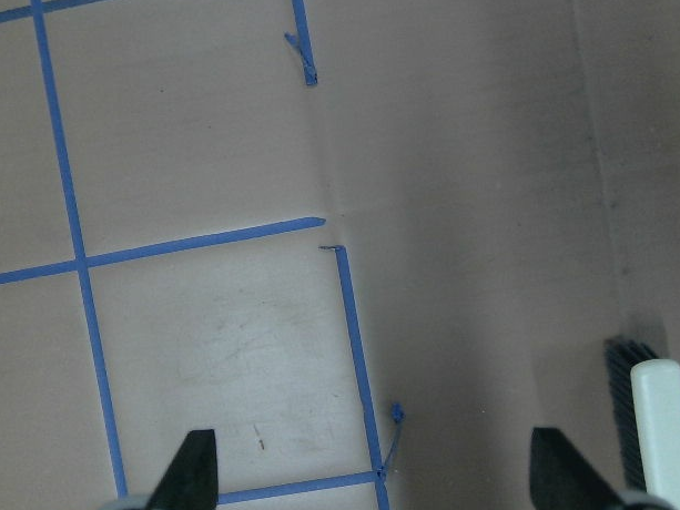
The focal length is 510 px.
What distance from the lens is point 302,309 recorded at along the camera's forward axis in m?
0.469

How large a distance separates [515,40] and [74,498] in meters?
0.583

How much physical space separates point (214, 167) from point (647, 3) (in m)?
0.409

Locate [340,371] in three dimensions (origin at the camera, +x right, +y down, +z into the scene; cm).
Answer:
(0.0, 10.7, 46.8)

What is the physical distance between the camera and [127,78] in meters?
0.472

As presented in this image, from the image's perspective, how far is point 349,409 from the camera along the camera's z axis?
0.469 meters

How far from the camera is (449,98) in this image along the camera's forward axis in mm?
459

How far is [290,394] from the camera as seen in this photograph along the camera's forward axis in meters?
0.471

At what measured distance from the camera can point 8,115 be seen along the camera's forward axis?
477 mm

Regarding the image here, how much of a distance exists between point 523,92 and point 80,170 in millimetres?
408

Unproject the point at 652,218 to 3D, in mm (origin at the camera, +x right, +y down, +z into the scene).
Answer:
(275, -32, 453)

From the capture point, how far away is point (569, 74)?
0.453 m

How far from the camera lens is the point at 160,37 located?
46.9 centimetres

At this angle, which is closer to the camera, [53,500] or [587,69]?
[587,69]

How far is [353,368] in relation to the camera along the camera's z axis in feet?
1.535

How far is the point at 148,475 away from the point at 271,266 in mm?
227

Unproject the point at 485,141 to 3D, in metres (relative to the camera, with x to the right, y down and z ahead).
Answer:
(0.129, -0.101, 0.458)

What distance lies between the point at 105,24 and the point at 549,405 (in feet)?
1.743

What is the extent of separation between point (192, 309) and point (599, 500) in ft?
1.348
